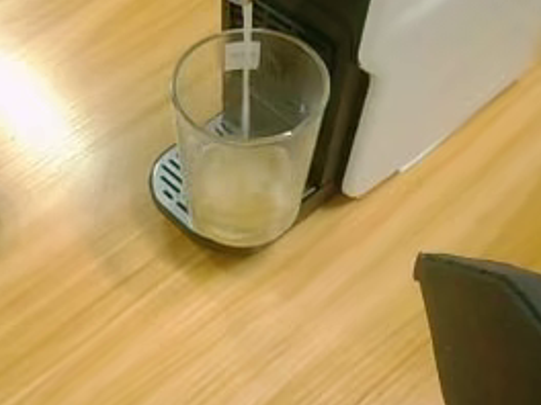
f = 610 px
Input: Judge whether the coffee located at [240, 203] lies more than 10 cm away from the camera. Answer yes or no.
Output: Yes.
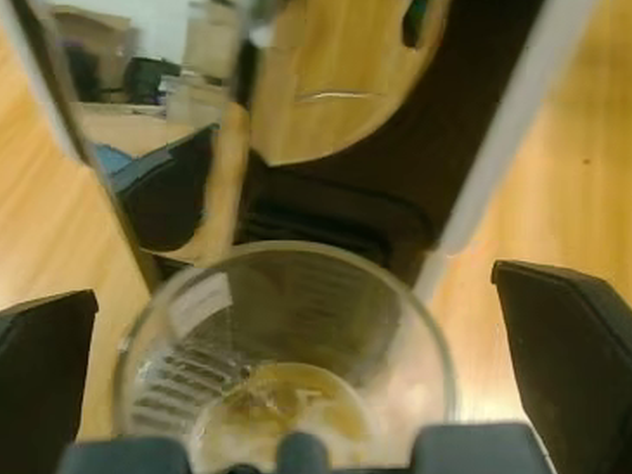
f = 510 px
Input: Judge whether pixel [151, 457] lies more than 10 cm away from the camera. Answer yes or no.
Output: No.
